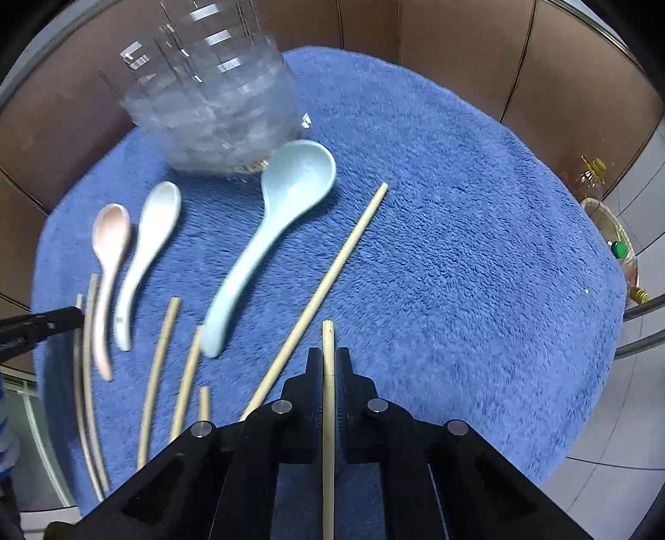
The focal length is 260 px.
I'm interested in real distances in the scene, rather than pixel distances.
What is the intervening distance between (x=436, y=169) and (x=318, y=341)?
0.158 m

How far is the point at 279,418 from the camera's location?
70 millimetres

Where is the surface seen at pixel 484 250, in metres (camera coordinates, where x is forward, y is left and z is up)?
(0.153, -0.103, 0.015)

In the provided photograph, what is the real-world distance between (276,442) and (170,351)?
12.2 cm

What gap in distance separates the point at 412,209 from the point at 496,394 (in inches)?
5.23

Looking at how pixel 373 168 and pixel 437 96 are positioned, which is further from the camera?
pixel 437 96

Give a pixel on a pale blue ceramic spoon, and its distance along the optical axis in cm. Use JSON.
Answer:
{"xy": [298, 175], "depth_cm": 16.8}

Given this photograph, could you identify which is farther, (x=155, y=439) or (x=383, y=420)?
(x=155, y=439)

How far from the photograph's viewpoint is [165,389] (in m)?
0.132

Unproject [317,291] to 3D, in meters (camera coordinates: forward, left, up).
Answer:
(0.147, 0.009, -0.012)

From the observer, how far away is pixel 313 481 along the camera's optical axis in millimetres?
105

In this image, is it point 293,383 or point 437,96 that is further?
point 437,96

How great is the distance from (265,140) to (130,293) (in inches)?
5.94

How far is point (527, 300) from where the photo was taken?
0.136 metres

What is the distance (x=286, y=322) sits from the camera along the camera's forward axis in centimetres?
14.6

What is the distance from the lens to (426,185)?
0.178 meters

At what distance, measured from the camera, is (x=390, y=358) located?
132 mm

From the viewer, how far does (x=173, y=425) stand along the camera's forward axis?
120 millimetres
